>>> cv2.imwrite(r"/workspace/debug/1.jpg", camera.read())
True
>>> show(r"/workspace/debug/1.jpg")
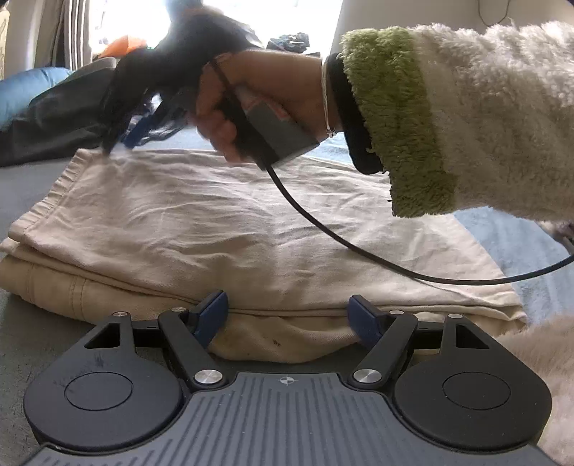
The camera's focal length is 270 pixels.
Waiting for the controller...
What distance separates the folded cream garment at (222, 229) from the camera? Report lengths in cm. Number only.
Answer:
19.2
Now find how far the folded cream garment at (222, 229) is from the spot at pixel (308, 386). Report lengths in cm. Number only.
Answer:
14.8
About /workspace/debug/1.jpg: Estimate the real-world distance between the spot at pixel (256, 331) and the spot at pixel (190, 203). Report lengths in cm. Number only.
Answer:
12.1
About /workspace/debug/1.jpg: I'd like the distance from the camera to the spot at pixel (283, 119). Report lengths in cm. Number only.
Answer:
15.8
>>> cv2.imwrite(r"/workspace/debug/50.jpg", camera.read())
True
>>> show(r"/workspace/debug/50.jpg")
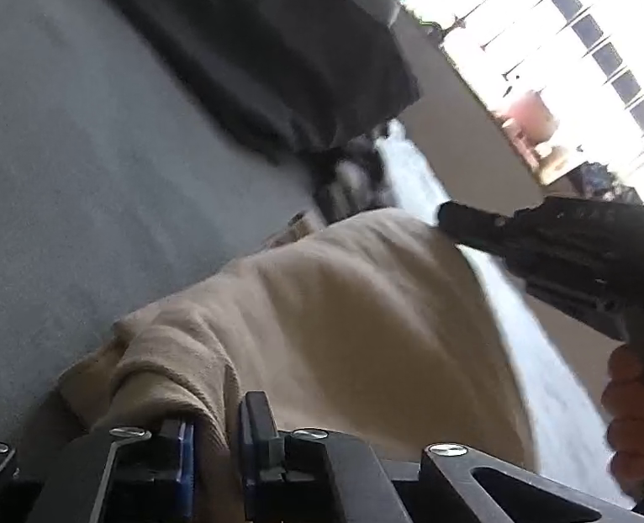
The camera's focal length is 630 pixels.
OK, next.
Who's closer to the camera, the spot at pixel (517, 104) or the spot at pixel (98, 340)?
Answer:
spot at pixel (98, 340)
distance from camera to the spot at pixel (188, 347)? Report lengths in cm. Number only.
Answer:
15.6
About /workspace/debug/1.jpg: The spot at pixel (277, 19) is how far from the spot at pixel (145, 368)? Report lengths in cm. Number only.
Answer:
241.1
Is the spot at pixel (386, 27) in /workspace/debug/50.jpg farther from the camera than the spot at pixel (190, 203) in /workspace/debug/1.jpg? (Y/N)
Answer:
Y
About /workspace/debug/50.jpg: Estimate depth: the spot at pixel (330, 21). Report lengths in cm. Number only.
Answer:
50.3
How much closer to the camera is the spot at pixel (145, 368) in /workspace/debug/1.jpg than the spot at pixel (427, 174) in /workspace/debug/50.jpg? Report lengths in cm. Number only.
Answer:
86.1
